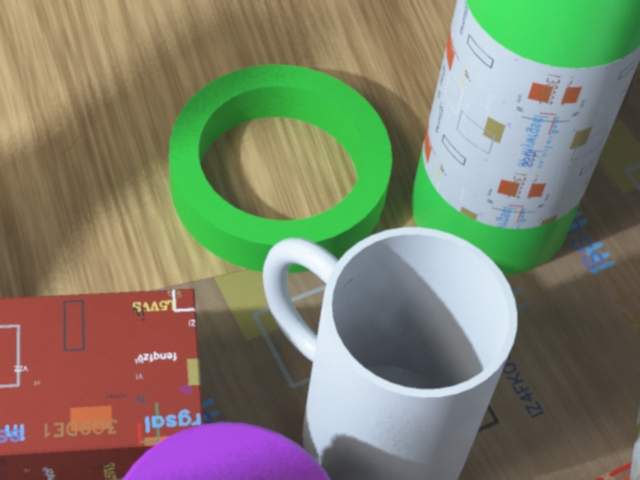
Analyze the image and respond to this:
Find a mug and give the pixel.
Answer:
(404,337)

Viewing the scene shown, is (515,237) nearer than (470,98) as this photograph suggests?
No

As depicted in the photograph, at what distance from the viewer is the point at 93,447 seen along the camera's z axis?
52.0cm

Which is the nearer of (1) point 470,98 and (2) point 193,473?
(2) point 193,473

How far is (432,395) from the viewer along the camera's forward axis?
0.499 m

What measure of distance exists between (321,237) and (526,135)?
0.367ft

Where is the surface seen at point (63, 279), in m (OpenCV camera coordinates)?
(-0.115, 0.018, 0.638)

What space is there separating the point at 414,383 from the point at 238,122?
0.525 ft

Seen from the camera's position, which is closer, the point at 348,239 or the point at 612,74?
the point at 612,74

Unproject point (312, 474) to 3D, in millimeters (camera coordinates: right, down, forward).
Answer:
(-3, 81, 491)

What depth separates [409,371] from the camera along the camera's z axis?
2.045 feet

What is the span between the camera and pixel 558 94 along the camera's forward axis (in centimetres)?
54.4

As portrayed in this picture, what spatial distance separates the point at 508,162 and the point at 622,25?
0.291 feet

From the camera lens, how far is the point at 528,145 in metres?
0.573

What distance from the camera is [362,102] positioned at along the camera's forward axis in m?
0.675

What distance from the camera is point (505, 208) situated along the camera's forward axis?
0.611 meters

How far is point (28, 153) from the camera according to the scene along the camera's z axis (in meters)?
0.673

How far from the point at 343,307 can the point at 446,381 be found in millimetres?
76
